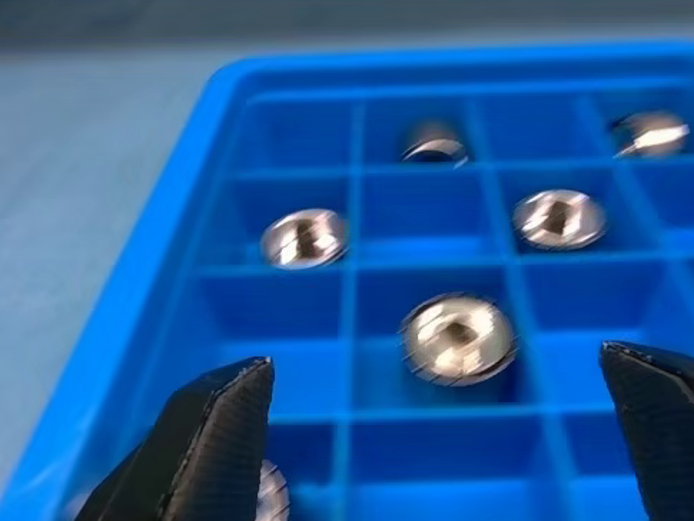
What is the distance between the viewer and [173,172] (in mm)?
203

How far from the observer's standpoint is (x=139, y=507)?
0.206 ft

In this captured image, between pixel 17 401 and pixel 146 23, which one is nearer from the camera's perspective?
pixel 17 401

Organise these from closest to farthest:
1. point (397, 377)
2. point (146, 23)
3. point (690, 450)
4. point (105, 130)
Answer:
point (690, 450) < point (397, 377) < point (105, 130) < point (146, 23)

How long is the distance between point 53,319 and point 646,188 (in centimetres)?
24.3

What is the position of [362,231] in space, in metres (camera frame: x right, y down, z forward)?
(0.007, -0.012, 0.235)

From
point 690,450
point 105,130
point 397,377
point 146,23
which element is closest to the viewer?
point 690,450

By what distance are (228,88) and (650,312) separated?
0.622 feet

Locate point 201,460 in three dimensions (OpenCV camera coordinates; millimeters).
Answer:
(-18, 25, 70)

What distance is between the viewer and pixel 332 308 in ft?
0.64

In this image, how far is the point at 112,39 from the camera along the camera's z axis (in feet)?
1.47

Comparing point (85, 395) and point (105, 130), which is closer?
point (85, 395)

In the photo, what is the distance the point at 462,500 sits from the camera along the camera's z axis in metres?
0.15

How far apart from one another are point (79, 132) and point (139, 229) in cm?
20.6

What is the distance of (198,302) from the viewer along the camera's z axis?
0.615ft

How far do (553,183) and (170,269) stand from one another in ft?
0.47

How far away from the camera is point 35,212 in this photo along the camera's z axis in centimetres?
29.3

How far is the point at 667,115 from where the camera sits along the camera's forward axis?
9.42 inches

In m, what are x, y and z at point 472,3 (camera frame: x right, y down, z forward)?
(0.098, -0.199, 0.441)

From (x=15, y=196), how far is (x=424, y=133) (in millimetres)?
216

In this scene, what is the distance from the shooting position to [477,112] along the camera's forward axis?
25.2 cm

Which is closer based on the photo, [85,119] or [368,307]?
[368,307]

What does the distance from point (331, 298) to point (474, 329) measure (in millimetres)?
50
